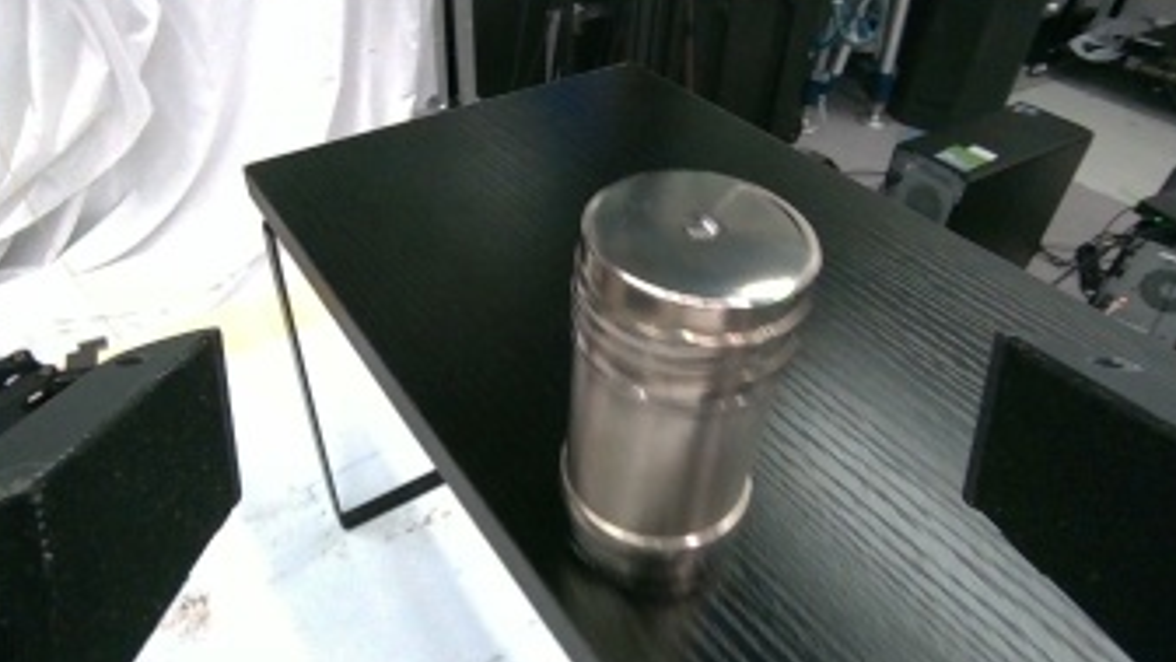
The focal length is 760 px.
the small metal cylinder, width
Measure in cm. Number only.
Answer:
4
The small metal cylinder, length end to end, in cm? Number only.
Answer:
8
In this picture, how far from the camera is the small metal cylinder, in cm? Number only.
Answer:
12
